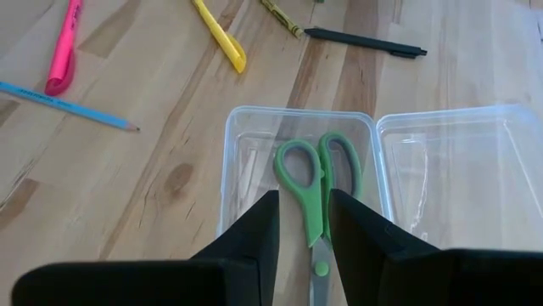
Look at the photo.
Q1. For lining up with the yellow highlighter located at (229,43), which lateral direction is correct for the gripper?
A1. left

Q2. Moving the yellow highlighter located at (229,43) toward the light blue pencil located at (87,113): up or down, as seen in the picture?
A2. down

Q3. Considering only the image's vertical axis, to reach the yellow highlighter located at (229,43), which way does the green-handled scissors located at (311,195) need to move?
A3. up

Q4. In camera-relative terms, what left/right, up/down and forward/back movement carries the yellow highlighter located at (229,43) to the position of the pink highlighter located at (63,64)? (in meters) Positive means left and up and forward.
A4. (0.148, -0.031, -0.033)

